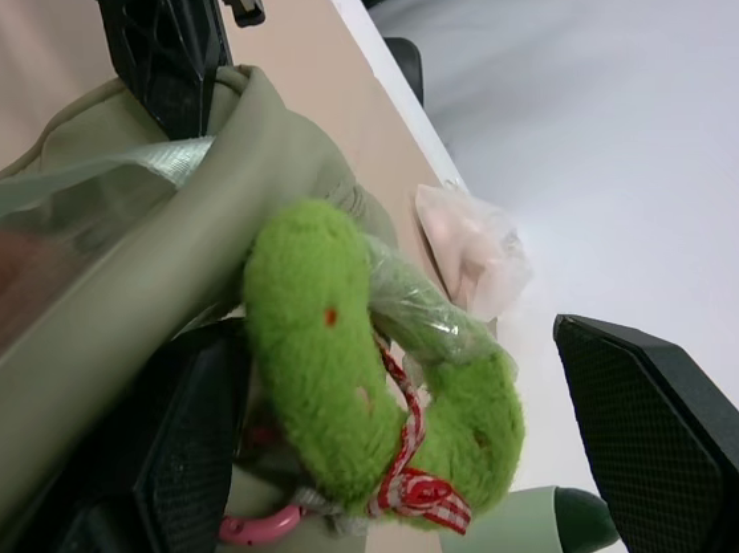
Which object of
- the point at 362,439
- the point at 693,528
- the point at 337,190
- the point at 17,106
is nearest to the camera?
the point at 693,528

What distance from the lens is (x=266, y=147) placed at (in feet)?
0.31

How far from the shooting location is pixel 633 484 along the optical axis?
0.248ft

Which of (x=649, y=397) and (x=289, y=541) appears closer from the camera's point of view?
(x=649, y=397)

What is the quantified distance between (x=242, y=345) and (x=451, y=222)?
54.8cm

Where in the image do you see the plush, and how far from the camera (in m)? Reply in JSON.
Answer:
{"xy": [320, 346], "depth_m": 0.082}

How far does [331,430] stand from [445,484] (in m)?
0.03

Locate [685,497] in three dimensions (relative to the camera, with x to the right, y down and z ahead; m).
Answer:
(0.039, 0.027, 0.065)

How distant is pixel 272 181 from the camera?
0.09m

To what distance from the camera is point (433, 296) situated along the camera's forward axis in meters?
0.11

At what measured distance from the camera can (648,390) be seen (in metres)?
0.07

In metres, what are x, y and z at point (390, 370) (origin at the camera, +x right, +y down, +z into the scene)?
(0.004, 0.018, 0.102)

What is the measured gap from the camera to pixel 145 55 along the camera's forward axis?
12.1 cm

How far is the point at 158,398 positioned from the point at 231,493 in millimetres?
40

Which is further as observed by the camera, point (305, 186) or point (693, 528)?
point (305, 186)

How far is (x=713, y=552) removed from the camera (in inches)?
2.44

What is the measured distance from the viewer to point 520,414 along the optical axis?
10.6cm

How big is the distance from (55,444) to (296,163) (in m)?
0.07
